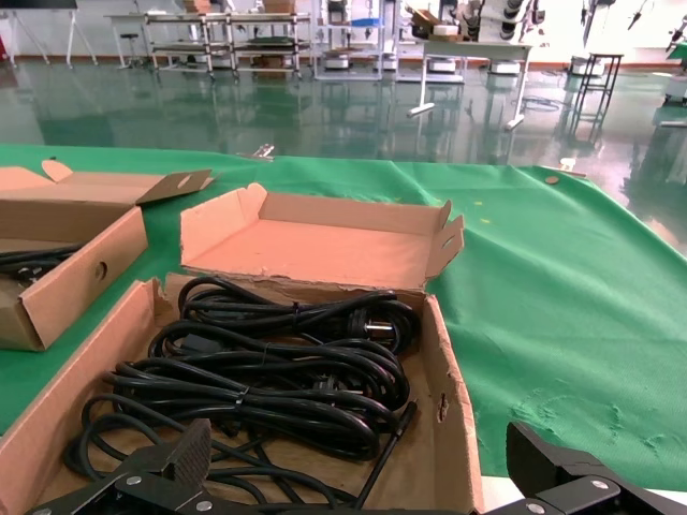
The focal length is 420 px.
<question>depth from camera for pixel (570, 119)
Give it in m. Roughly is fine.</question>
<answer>3.2</answer>
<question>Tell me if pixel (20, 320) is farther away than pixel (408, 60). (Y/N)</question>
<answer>N</answer>
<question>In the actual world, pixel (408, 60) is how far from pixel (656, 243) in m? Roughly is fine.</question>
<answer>4.5</answer>
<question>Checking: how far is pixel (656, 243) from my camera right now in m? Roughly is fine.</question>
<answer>0.5</answer>
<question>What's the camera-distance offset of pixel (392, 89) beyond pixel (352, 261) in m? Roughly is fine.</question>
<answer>3.5</answer>
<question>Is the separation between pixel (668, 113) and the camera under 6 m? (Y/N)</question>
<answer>Y</answer>
